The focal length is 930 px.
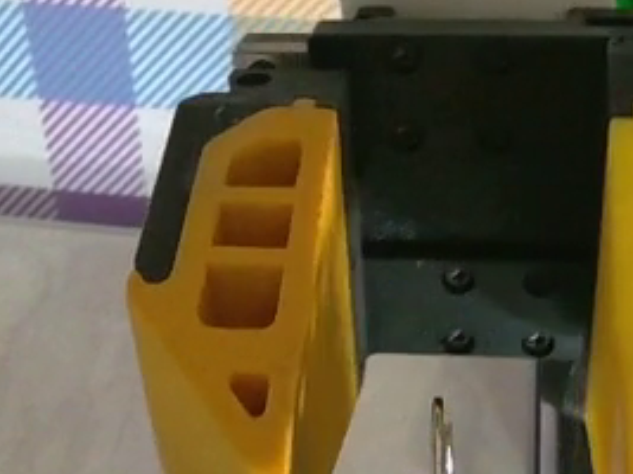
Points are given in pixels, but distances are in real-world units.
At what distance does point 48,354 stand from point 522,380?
0.321m

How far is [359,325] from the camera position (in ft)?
0.586

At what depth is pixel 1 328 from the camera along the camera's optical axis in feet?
2.253

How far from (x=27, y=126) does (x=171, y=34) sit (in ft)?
0.564

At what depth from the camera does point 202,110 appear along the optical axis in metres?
0.147

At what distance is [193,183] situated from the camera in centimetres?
13.7

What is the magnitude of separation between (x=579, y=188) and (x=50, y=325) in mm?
577

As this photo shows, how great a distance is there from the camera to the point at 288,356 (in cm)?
11.6

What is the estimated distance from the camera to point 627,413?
0.107 m

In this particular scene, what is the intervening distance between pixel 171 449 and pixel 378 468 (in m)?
0.452

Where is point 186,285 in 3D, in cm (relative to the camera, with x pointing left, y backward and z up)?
(1.7, -12.5, -0.6)

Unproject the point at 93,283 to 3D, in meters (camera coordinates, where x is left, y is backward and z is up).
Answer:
(0.165, -0.729, -0.034)

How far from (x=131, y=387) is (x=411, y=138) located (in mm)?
497

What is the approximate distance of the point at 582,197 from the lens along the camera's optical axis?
0.164 metres

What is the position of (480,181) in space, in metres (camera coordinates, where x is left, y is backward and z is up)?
(-0.030, -0.165, 0.010)

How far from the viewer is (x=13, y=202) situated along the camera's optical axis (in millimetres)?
907

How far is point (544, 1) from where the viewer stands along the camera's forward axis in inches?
6.82

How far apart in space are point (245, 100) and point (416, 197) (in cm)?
3.8
